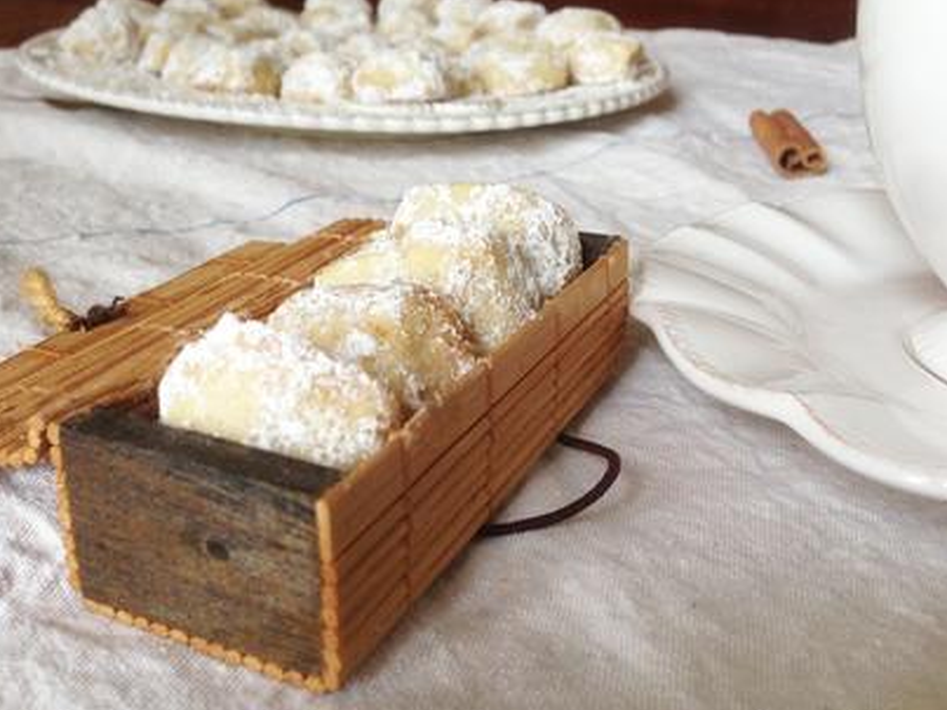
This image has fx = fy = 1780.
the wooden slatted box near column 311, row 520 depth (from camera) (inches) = 13.7
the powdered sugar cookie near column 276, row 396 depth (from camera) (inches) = 14.3
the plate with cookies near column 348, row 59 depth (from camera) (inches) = 26.8
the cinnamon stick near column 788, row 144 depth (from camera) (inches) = 25.6
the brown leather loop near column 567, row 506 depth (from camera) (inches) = 16.1
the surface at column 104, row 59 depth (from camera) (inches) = 28.5
